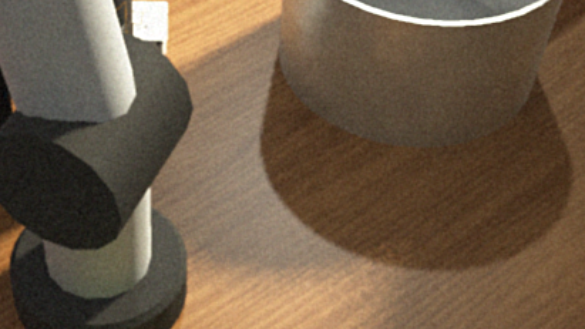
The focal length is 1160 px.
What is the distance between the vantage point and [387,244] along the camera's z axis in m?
0.776

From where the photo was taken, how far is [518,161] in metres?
0.838

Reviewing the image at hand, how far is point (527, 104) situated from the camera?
2.887 ft

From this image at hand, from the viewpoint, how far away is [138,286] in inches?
27.19

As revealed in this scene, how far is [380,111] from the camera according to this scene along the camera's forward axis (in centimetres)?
81.9

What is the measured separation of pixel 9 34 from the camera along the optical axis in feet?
1.798

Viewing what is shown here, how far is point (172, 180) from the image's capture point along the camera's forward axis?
80.0cm
